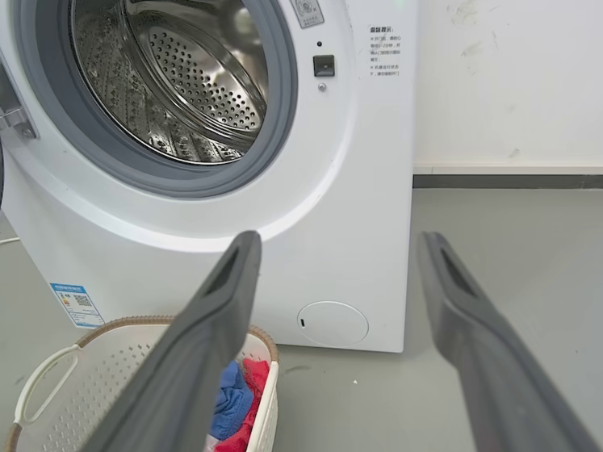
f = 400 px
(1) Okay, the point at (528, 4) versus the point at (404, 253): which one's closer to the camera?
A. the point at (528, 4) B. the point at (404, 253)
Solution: B.
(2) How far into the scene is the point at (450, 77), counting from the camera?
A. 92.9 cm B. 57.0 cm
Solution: A.
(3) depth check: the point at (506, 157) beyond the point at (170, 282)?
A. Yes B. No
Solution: A.
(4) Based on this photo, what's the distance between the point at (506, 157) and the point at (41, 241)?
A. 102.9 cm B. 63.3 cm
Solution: A.
